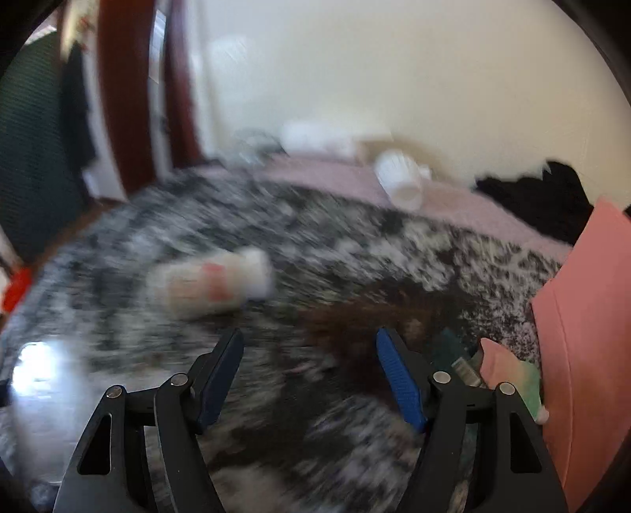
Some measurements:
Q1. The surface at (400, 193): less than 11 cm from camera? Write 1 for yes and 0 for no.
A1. 0

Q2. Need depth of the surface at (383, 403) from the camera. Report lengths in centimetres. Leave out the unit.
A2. 11.7

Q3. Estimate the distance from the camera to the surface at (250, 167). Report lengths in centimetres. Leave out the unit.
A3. 34.5

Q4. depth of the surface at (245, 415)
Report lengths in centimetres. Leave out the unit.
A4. 11.4

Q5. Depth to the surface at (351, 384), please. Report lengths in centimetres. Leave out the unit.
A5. 12.7

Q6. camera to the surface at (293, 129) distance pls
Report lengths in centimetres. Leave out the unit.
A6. 39.5

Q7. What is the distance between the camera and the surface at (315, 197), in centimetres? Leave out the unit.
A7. 27.2

